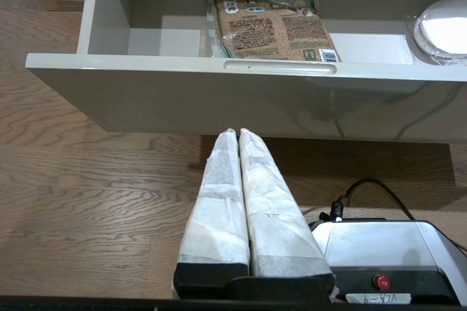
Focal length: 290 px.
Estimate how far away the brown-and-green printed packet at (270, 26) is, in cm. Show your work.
True size ≈ 18.7 cm
Opposite edges: (215, 29), (324, 25)
Apparent size = √((324 - 215)² + (29 - 25)²) = 109 px
Depth = focal length × true size / apparent size = 290 × 18.7 / 109 = 49.8 cm
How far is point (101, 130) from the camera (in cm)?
95.4
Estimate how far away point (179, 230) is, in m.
0.874
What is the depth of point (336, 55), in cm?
47.9
